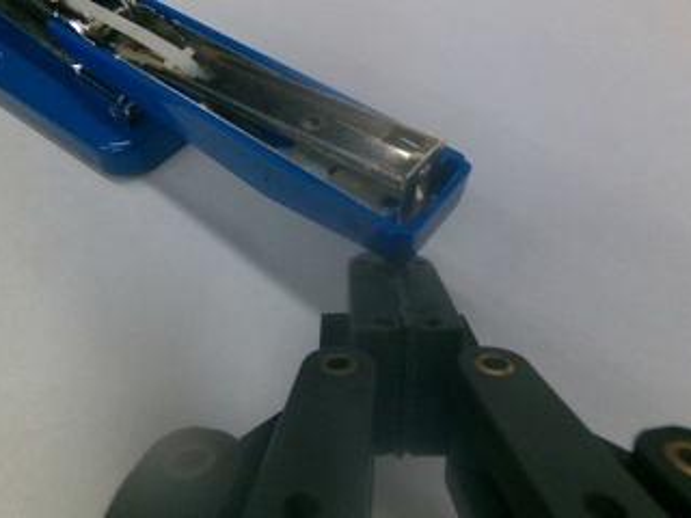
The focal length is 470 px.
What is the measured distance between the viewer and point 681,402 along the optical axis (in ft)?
0.356

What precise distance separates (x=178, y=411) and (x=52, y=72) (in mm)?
108

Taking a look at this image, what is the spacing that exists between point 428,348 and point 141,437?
67 mm

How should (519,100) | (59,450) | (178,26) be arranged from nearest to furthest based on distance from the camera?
(59,450)
(178,26)
(519,100)

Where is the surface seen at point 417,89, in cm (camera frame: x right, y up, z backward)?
(2.5, 5.8, -16.0)

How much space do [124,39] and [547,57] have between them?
143mm

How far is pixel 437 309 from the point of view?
0.080m

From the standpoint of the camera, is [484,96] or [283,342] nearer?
[283,342]

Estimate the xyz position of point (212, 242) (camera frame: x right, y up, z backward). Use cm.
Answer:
(-3.6, 0.4, -12.6)

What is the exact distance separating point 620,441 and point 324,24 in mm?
164

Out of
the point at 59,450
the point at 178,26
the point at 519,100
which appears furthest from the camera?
the point at 519,100

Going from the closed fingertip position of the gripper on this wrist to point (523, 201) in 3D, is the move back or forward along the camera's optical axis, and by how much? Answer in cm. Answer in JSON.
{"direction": "forward", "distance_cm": 2.5}

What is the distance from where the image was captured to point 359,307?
0.263 feet

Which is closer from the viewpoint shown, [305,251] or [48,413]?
[48,413]

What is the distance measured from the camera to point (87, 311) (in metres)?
0.114

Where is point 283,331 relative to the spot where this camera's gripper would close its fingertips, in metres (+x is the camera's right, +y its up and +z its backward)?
(-0.024, -0.011, -0.001)

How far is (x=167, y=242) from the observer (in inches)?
4.93

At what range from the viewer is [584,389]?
109mm

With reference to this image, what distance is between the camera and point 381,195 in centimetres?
9.6

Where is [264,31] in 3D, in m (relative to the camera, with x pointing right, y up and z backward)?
(-0.030, 0.085, -0.173)

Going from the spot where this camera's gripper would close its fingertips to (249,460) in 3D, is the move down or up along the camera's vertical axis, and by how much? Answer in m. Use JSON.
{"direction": "down", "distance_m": 0.018}

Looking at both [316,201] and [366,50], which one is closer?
[316,201]

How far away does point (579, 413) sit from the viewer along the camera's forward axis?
0.106m

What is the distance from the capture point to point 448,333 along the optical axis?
7.5 cm

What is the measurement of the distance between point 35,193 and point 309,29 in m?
0.110

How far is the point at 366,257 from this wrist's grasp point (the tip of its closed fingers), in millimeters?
8

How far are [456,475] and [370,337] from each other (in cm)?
2.6
